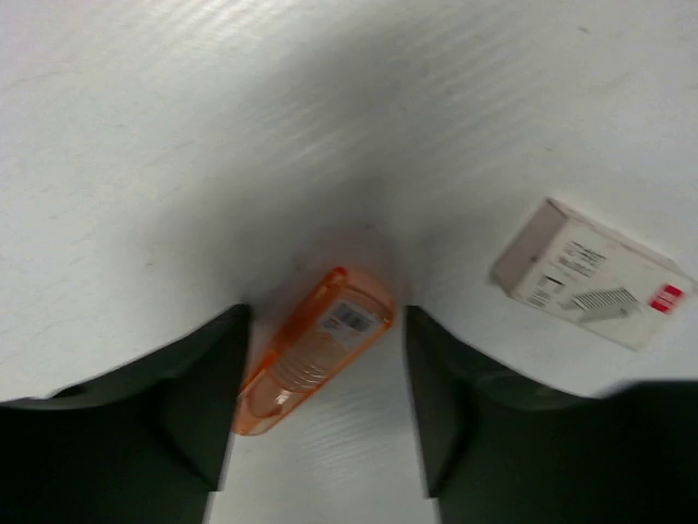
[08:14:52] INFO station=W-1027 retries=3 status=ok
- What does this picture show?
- A dark two-fingered gripper is positioned around a see-through orange item on a pale surface, with a small printed box off to the right.
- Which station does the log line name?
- W-1027
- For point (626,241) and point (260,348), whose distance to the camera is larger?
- Point (260,348).
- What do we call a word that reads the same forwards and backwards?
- A word that reads the same in both directions is called a palindrome.
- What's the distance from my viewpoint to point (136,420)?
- Approximately 6.9 cm.
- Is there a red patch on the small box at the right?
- Yes, there is a red patch near one end of it.
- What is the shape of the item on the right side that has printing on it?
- A rectangular box
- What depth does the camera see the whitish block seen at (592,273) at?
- Approximately 12.7 cm.
